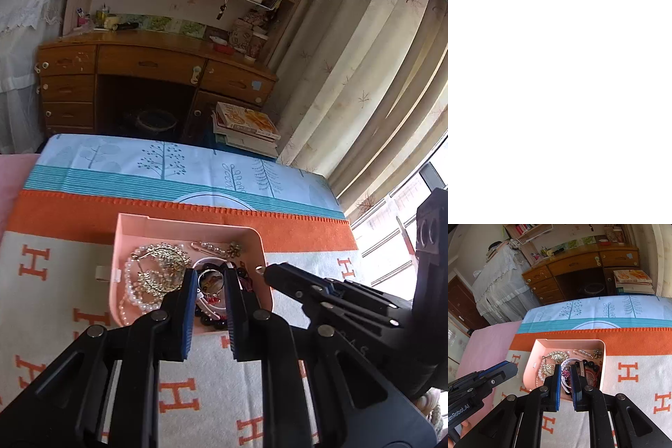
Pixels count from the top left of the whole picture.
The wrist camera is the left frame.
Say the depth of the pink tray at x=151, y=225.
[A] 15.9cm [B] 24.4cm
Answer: B
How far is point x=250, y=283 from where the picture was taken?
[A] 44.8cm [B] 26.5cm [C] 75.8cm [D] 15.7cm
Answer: B
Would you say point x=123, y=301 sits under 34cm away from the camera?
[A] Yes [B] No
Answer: A
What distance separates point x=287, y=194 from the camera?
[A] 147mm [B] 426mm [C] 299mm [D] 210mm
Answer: B
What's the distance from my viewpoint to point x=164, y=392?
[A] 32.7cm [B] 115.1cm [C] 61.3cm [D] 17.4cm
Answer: D
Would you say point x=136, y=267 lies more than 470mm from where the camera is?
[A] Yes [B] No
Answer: B
